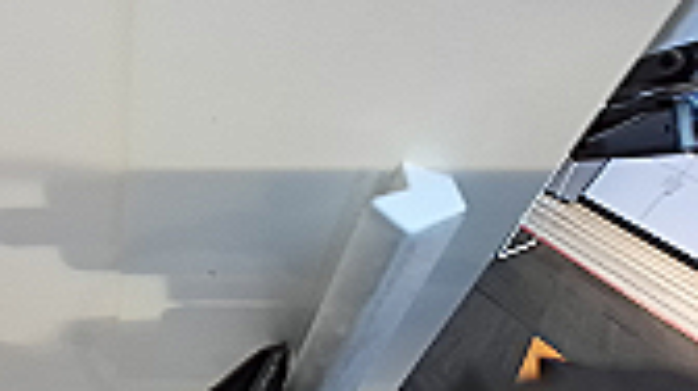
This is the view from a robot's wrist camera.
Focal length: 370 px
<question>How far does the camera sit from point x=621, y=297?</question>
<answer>228 cm</answer>
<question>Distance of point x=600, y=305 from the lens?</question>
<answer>212 cm</answer>
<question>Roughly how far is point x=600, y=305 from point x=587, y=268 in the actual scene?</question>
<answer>41 cm</answer>
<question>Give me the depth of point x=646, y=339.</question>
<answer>199 cm</answer>
